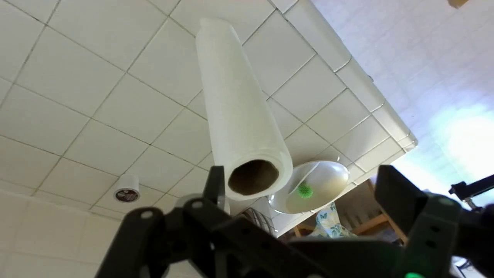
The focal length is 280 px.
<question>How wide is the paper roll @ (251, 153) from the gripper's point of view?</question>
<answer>2.3 in</answer>
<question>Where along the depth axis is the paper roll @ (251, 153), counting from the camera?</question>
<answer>8.4 in</answer>
